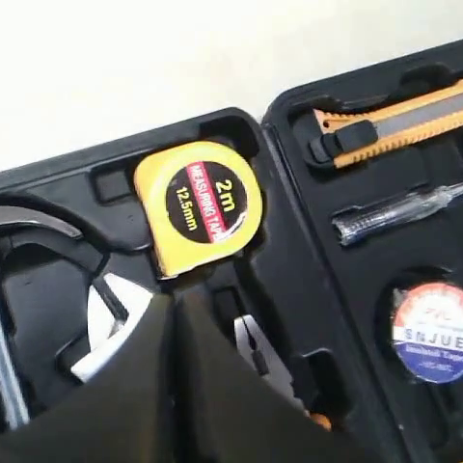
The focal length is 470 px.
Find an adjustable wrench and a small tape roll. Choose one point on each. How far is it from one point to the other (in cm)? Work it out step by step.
Adjustable wrench: at (98, 327), depth ~ 22.0 cm
Small tape roll: at (433, 333), depth ~ 24.5 cm
Gap in the image plane ~ 16.8 cm
Depth gap = 24.5 - 22.0 = 2.5 cm
Total distance = sqrt(gap in the image plane**2 + depth gap**2) = sqrt(16.8**2 + 2.5**2) = 17.0 cm
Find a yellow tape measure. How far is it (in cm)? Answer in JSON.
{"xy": [198, 203], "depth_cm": 23.2}
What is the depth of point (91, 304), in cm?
22.1
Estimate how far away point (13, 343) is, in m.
0.213
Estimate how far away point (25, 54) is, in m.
0.255
